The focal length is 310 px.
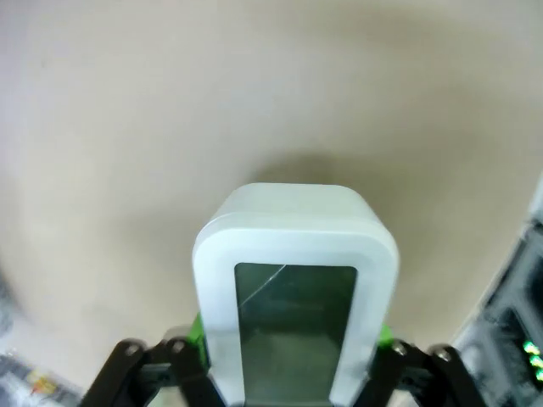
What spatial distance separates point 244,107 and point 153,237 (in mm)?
106

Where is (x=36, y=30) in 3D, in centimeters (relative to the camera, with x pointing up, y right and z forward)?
(11.7, -15.1, 12.9)

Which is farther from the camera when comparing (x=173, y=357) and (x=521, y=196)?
(x=521, y=196)

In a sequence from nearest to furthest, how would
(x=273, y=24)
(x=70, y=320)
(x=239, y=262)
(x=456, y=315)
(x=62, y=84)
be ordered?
(x=239, y=262) → (x=273, y=24) → (x=62, y=84) → (x=456, y=315) → (x=70, y=320)

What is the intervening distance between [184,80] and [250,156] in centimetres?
5.2

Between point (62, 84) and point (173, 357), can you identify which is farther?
point (62, 84)

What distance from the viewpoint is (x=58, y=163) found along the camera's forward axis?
17.4 centimetres

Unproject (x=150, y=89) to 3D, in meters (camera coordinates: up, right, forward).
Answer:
(0.064, -0.064, 0.143)

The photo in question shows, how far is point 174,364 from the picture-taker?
0.302 ft

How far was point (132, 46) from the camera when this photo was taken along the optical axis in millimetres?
132

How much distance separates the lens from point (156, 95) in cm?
14.5

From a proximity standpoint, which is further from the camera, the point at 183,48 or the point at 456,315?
the point at 456,315

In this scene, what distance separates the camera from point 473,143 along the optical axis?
13.3 centimetres

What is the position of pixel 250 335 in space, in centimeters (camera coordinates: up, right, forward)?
(-4.4, -0.8, 10.3)

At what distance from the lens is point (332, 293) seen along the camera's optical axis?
0.094 meters

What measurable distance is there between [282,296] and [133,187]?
0.412 ft

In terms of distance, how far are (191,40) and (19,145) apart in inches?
6.40

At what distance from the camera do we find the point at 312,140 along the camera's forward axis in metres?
0.146

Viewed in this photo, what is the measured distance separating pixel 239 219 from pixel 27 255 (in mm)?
276

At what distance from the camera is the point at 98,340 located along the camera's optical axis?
280 mm

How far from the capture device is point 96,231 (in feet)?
0.651

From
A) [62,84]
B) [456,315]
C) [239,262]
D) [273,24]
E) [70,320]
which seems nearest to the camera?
[239,262]

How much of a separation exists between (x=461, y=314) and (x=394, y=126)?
15.2cm
